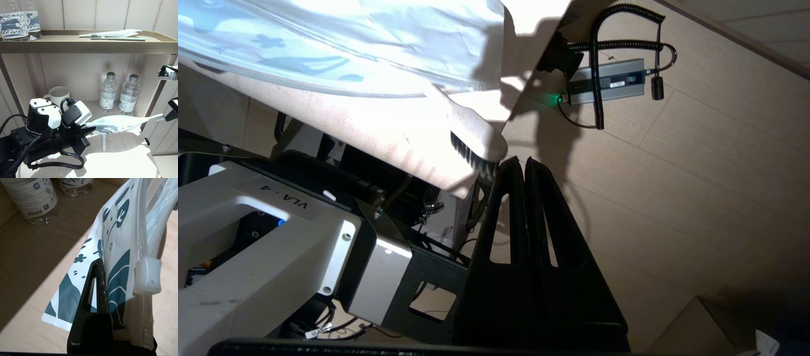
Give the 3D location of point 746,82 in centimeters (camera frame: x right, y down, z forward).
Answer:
(76.9, -29.0, 96.8)

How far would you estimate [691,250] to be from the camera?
121.9cm

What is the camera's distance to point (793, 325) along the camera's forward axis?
51.72 inches

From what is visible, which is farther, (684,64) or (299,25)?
(684,64)

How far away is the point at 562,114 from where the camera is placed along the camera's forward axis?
1.050m

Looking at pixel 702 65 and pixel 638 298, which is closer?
pixel 702 65

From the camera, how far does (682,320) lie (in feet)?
4.271

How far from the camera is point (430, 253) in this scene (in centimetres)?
44.1

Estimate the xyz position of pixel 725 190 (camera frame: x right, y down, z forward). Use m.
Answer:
(0.811, 0.048, 1.112)

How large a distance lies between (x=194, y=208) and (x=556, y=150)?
937 millimetres

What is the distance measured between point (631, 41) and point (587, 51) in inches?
5.20

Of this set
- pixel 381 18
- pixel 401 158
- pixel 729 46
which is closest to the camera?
pixel 381 18

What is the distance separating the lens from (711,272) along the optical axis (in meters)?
1.250

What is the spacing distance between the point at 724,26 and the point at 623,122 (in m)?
0.361

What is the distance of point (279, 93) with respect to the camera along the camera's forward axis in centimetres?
27.1

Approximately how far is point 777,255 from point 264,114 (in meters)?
1.960

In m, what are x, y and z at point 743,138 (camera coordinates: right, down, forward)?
(0.813, -0.130, 1.035)

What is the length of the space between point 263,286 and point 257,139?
44.37 inches

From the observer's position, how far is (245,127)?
1153 millimetres

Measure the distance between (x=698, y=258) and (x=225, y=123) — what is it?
1843mm

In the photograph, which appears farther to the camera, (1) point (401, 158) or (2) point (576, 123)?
(2) point (576, 123)

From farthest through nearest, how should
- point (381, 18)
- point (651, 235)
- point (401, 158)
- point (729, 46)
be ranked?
point (651, 235) > point (729, 46) > point (401, 158) > point (381, 18)

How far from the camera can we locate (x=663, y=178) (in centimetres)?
111.0
